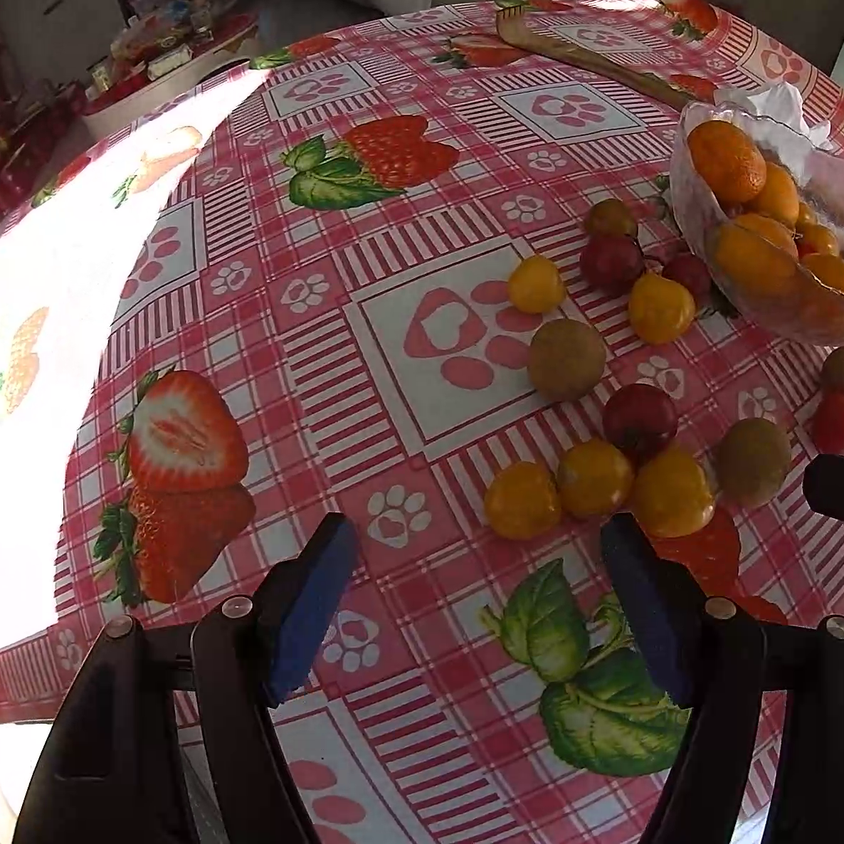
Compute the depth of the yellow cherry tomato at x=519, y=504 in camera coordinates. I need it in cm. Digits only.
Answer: 11.0
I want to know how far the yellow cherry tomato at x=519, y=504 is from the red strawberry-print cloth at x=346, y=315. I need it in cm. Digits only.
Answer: 9.2
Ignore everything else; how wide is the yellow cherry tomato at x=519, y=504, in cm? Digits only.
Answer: 2.0
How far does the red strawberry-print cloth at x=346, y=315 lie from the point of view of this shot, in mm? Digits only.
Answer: 152
